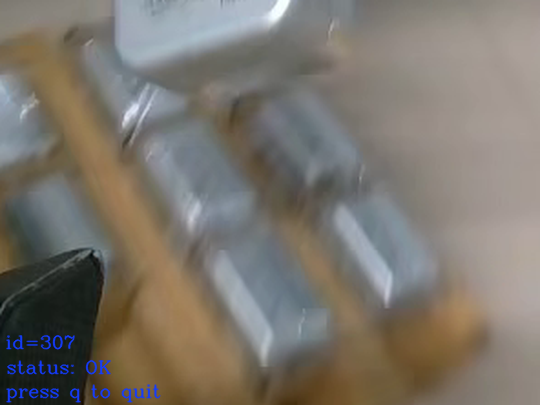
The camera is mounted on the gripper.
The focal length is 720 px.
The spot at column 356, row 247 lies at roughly twenty-three centimetres from the camera.
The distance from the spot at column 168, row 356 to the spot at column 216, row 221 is four centimetres.
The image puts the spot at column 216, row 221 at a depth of twenty-two centimetres.
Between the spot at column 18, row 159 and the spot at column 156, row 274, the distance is six centimetres.
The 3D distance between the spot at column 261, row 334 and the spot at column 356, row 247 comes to five centimetres.
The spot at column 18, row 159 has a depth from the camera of twenty-three centimetres.
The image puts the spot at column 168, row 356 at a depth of twenty-one centimetres.
